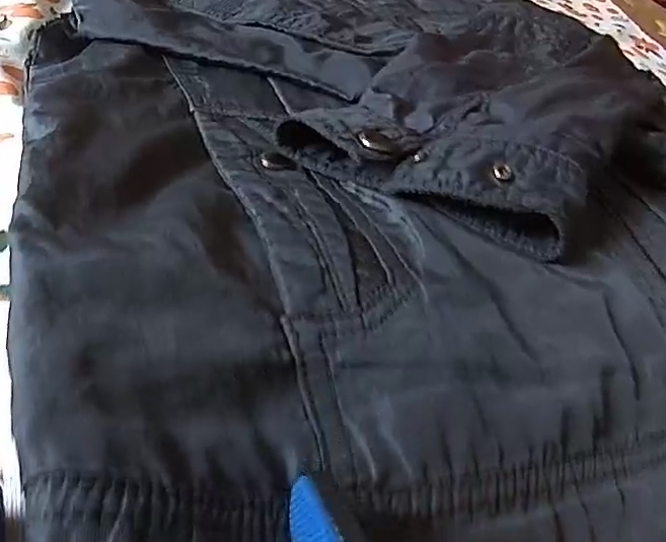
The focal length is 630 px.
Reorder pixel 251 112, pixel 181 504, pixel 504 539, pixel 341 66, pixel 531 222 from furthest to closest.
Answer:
pixel 341 66, pixel 251 112, pixel 531 222, pixel 504 539, pixel 181 504

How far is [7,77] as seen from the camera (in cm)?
28.5

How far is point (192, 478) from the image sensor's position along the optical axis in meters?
0.109

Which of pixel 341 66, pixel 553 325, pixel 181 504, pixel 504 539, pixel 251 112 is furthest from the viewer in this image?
pixel 341 66

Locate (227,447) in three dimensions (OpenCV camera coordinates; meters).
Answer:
(-0.020, 0.034, 0.117)

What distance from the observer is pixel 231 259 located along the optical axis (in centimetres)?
16.5

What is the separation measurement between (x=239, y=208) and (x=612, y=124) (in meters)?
0.195

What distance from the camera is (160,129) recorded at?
0.248m

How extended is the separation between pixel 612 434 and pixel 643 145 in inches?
8.29

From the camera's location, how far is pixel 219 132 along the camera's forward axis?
10.37 inches

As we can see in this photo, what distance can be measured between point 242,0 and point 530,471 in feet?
1.260

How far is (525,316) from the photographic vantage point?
0.181 meters

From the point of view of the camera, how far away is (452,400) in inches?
5.77

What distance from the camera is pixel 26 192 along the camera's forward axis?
0.558ft

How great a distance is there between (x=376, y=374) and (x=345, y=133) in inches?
4.93

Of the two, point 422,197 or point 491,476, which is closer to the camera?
point 491,476

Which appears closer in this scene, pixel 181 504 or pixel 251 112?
pixel 181 504

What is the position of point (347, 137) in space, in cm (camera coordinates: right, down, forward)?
(0.7, -5.1, 24.1)

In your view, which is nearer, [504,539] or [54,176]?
[504,539]

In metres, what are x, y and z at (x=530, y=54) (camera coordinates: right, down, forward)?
(0.156, -0.160, 0.434)

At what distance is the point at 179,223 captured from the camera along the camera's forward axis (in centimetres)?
16.8

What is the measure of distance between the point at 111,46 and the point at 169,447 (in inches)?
11.05

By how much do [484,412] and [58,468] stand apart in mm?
99
